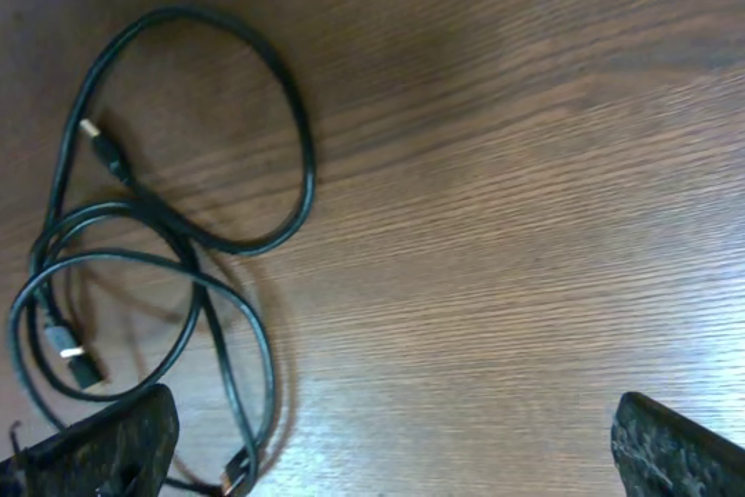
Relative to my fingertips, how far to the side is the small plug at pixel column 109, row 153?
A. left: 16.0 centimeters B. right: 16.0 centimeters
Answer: A.
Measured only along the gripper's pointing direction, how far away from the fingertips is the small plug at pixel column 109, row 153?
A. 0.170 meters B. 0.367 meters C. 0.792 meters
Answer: A.
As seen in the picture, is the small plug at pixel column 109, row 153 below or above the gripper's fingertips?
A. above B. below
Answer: A.
